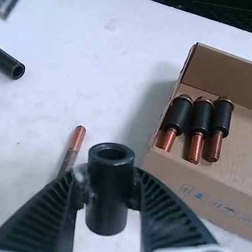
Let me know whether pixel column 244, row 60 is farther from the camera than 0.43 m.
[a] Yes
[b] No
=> b
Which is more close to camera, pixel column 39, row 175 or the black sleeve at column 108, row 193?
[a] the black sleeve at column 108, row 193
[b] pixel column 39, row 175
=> a
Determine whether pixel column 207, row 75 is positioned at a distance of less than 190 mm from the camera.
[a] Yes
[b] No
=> b
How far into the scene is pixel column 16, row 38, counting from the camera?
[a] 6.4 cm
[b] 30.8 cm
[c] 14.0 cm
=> b
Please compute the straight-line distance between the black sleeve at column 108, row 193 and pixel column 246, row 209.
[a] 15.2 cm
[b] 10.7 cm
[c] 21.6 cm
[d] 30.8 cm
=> b
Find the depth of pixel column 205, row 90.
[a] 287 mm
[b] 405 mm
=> a
